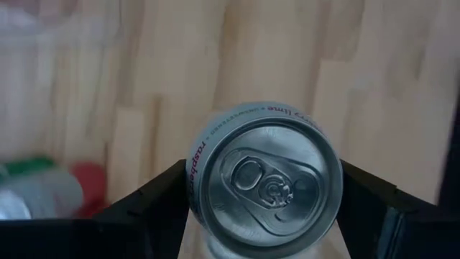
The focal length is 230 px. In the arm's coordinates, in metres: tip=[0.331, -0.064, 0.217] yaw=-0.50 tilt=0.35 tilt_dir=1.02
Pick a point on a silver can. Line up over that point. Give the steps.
Silver can: at (264, 167)
Going straight down, the gripper lands at: (253, 172)
Offset right in the image ~ 0.003 m
Offset up in the image ~ 0.005 m
Image right, in the arm's axes = (cos(yaw), sin(yaw)) = (cos(-0.50), sin(-0.50)) = (0.878, -0.479)
Image up, in the arm's axes = (-sin(yaw), cos(yaw)) = (0.479, 0.878)
Move = offset right * image right + offset up * image up = 0.003 * (0.878, -0.479) + 0.005 * (0.479, 0.878) = (0.005, 0.003) m
Target = tip + move = (0.331, -0.064) + (0.005, 0.003) = (0.336, -0.061) m
Length of the move = sqrt(0.005**2 + 0.003**2) = 0.006 m
Lined up to begin with (within 0.02 m)? 0.006 < 0.02, so yes
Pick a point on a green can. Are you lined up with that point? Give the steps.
Green can: at (21, 167)
Going straight down, the gripper lands at: (253, 172)
Offset right in the image ~ -0.264 m
Offset up in the image ~ -0.025 m (as if seen from straight overhead; perspective puts the point's pixel above the landing spot)
Image right, in the arm's axes = (cos(yaw), sin(yaw)) = (cos(-0.50), sin(-0.50)) = (0.878, -0.479)
Image up, in the arm's axes = (-sin(yaw), cos(yaw)) = (0.479, 0.878)
Move = offset right * image right + offset up * image up = -0.264 * (0.878, -0.479) + (-0.025) * (0.479, 0.878) = (-0.244, 0.105) m
Target = tip + move = (0.331, -0.064) + (-0.244, 0.105) = (0.087, 0.041) m
Length of the move = sqrt((-0.244)**2 + 0.105**2) = 0.266 m
Lined up (within 0.02 m)? 0.266 >= 0.02, so no
